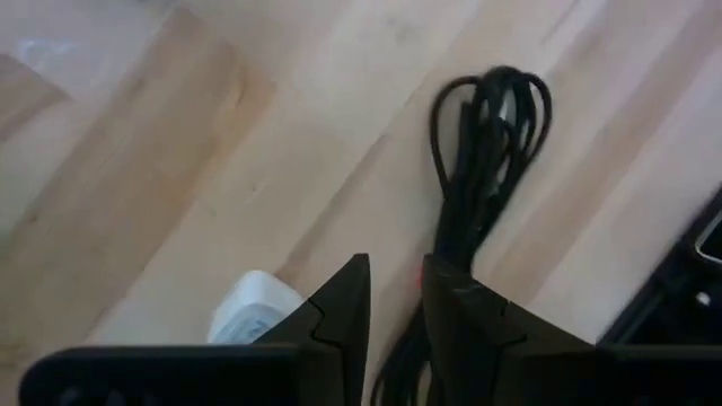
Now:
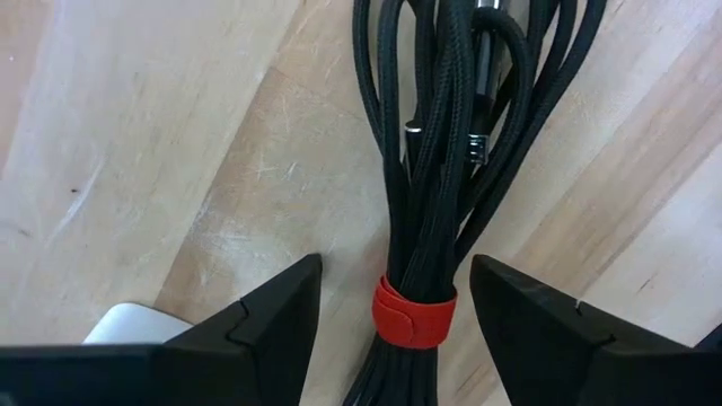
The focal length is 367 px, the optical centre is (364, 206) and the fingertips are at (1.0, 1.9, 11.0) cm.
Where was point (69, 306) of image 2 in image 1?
[229, 265]
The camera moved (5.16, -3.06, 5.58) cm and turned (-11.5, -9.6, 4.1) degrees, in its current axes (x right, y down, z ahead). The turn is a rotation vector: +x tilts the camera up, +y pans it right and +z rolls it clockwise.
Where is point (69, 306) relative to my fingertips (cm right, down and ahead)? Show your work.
In image 1: (229, 265)
Lens distortion: small
With the camera's turn undone = (229, 265) rotated by (11.5, 9.6, -4.1) degrees = (298, 197)
Parallax in x = 298 - 69 = 229 px
Pixels from centre = 298 - 364 = -66 px
Depth = (focal length × move right - pixels from centre × move ahead) / parallax = (367 × 5.16 - (-66) × 5.58) / 229 = (1893.72 - (-368.28)) / 229 = 2262 / 229 = 9.9 cm
Right of the camera ≈ -8.1 cm
Down from the camera ≈ 2.7 cm
From the fingertips = (right, down, depth) - fingertips = (-8.1, 2.7, 9.9) - (1.0, 1.9, 11.0) = (-9.1, 0.8, -1.1) cm
Between the fingers? no
